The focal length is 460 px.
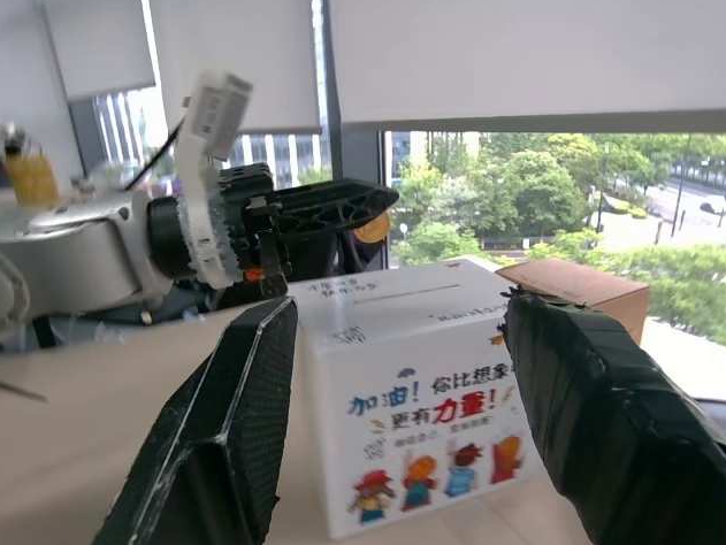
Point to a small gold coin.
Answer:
(368,227)

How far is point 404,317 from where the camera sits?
0.899 feet

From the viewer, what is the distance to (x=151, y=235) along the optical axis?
0.794 ft

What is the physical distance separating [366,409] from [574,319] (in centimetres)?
19.8

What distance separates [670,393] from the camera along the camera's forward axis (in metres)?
0.062

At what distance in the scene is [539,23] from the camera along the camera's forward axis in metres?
0.596

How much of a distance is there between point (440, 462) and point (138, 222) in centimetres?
22.2

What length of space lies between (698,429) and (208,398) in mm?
67

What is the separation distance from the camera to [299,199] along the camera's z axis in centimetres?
24.9

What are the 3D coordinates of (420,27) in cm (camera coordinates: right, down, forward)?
(10.2, -43.9, 80.8)

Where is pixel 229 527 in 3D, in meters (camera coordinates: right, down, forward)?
(-0.019, 0.036, 0.064)

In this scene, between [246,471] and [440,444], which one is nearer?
[246,471]

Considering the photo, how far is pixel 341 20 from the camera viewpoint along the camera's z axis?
0.989 metres

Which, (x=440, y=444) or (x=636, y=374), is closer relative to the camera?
(x=636, y=374)

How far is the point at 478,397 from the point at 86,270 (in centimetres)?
22.7

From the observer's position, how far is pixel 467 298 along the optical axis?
0.293 metres

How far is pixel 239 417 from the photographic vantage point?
0.213 ft

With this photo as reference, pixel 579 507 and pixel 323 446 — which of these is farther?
pixel 323 446
